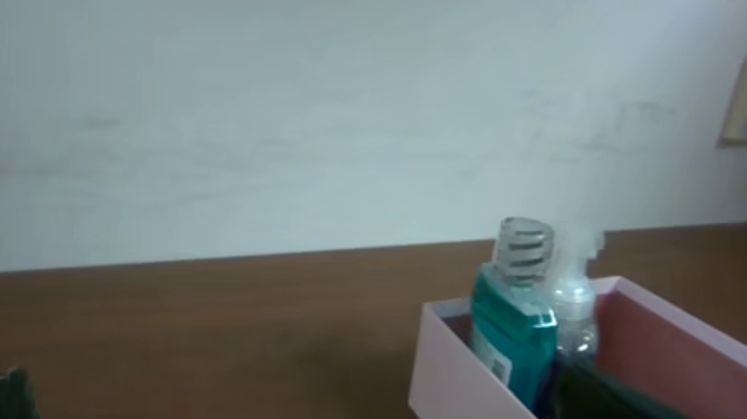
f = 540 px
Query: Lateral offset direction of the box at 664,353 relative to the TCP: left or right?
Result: right
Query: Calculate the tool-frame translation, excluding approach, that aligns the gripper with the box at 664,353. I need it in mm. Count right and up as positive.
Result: 286, -220
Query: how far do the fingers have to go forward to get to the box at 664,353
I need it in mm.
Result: 257
